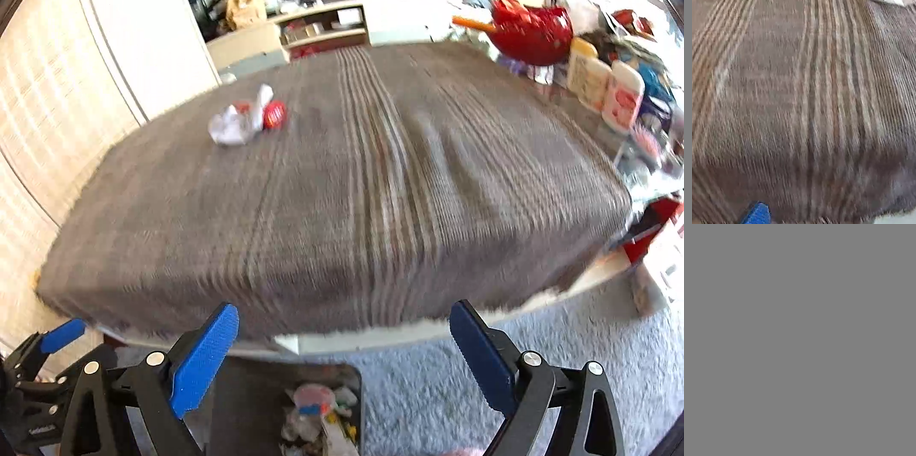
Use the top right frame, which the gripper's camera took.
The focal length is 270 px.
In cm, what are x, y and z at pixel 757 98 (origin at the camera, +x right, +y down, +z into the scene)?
(-3.6, -1.0, 20.0)

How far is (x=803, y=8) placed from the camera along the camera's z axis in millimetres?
286

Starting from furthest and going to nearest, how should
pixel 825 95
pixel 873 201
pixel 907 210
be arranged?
pixel 907 210, pixel 873 201, pixel 825 95

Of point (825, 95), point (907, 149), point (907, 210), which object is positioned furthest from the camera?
point (907, 210)

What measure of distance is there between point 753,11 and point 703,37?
0.216 ft

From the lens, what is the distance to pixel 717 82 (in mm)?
216

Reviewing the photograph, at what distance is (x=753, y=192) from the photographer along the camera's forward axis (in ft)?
0.675

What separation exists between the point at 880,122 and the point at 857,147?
0.025 metres

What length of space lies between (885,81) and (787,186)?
113 mm

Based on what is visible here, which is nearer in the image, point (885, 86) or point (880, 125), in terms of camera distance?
point (880, 125)

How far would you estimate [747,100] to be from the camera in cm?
19.9

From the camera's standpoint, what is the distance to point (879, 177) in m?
0.197

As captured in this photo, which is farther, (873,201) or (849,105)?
(873,201)

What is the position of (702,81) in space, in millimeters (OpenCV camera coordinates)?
(-90, -27, 219)

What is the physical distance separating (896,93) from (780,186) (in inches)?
4.53

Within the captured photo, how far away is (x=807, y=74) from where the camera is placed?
0.212 metres

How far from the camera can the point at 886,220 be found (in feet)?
0.941

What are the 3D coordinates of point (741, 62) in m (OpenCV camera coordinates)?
(-0.057, -0.043, 0.230)

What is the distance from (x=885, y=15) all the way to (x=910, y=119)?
0.150 metres

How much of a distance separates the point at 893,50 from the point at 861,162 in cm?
11.1

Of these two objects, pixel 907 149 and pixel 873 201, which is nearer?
pixel 907 149

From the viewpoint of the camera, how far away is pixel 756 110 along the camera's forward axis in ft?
0.632

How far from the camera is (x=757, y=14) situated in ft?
0.932
